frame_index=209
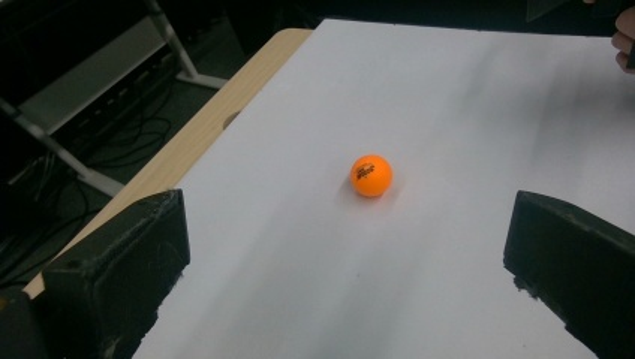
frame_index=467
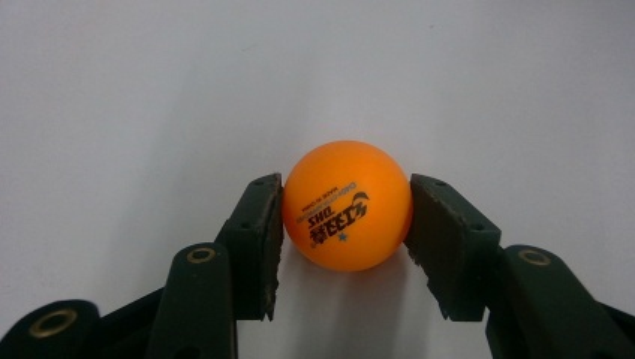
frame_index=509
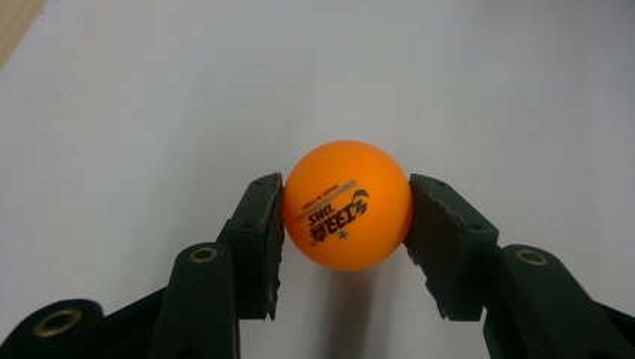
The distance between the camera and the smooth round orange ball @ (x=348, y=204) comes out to 75 millimeters.
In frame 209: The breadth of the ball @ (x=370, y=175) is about 38 millimeters.
